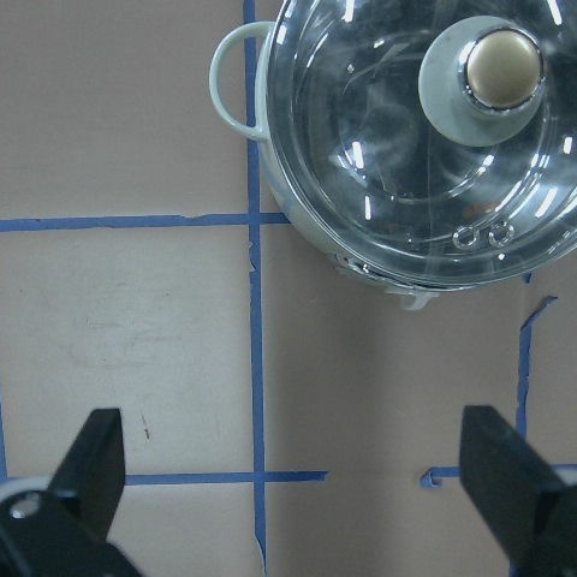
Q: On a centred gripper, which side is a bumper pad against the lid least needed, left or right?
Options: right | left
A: left
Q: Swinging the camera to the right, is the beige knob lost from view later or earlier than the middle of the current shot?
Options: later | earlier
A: later
